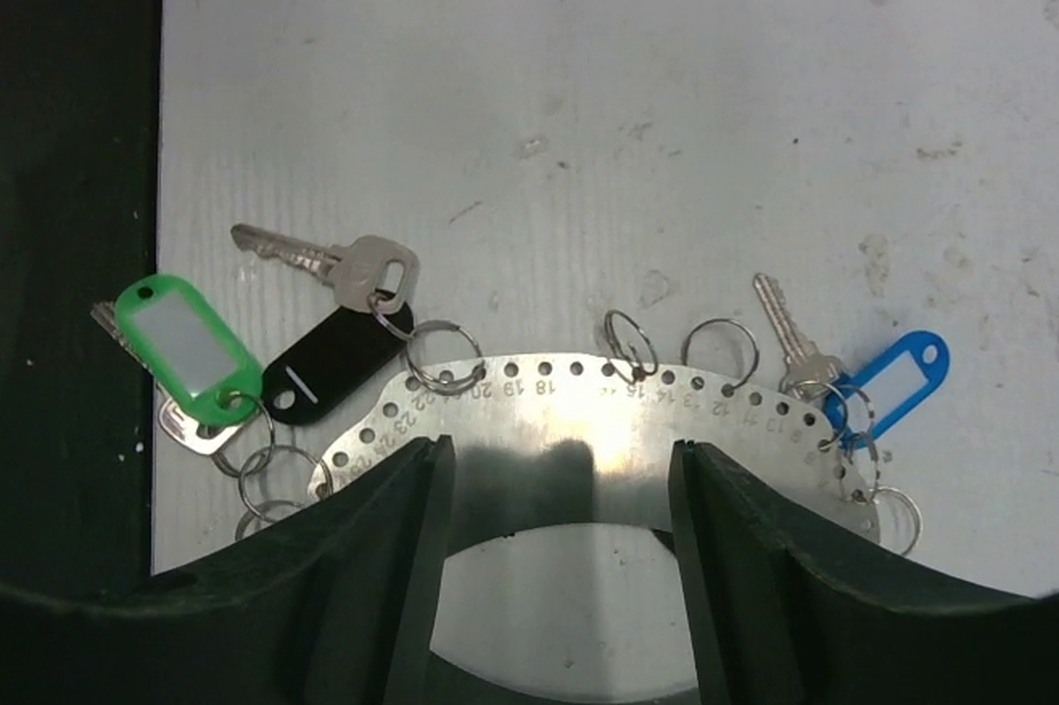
- What's your best estimate of how long the black tag seen at column 335, row 358 is? Roughly is fine.
- around 39 millimeters
- Tell me the width of the black tag seen at column 335, row 358 in the real world. Roughly is fine.
- That'd be about 20 millimeters.
- Need the green tag seen at column 193, row 353's length. Roughly is fine.
- Roughly 49 millimeters at its longest.
- Does the green tag seen at column 193, row 353 fit in 10 millimeters of space side to side? Return a boolean.
- False
- depth check: the small metal key seen at column 813, row 369 vs the black tag seen at column 335, row 358, which is farther
- I'd go with the small metal key.
